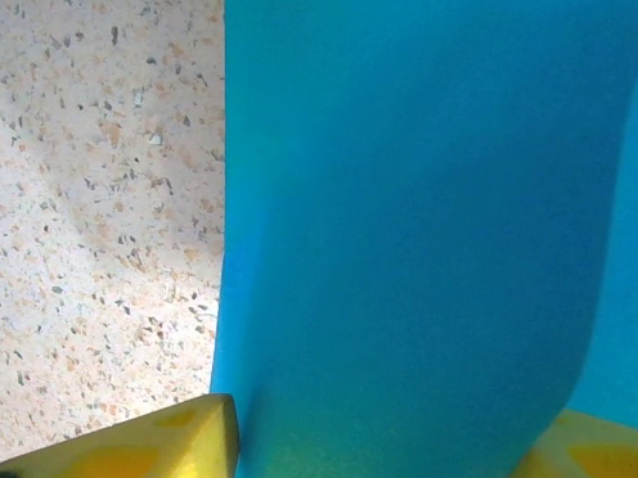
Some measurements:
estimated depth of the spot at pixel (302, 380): 0.099 metres.
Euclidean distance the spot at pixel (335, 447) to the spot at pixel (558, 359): 0.043 metres.
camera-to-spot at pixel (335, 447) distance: 0.093 metres.
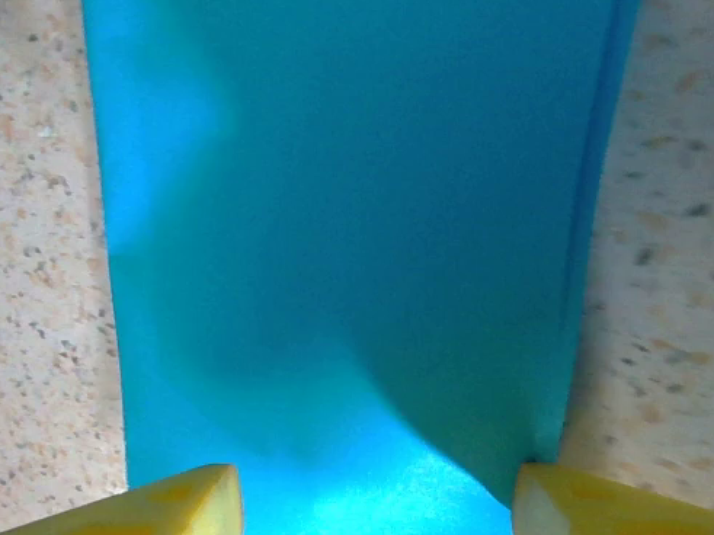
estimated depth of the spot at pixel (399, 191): 0.090 metres.
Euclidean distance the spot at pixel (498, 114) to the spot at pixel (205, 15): 0.053 metres.
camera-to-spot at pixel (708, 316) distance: 0.072 metres.
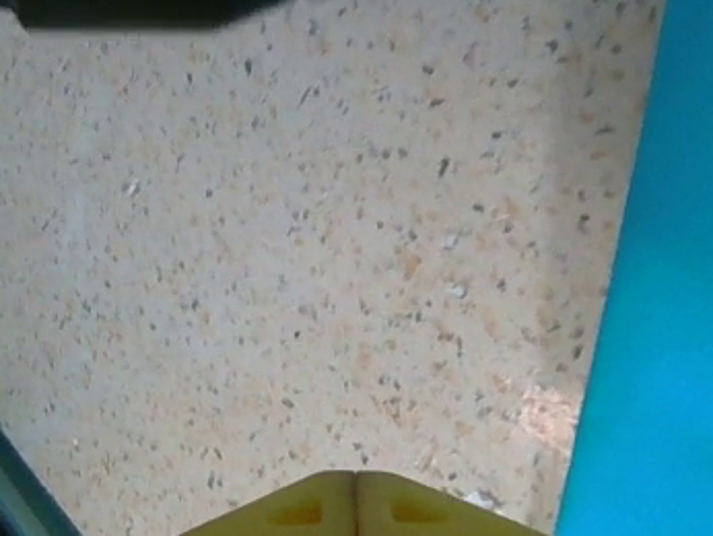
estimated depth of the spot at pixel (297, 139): 0.208 metres.
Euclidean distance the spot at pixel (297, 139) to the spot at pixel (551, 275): 0.079 metres.
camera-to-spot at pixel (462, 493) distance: 0.182 metres.
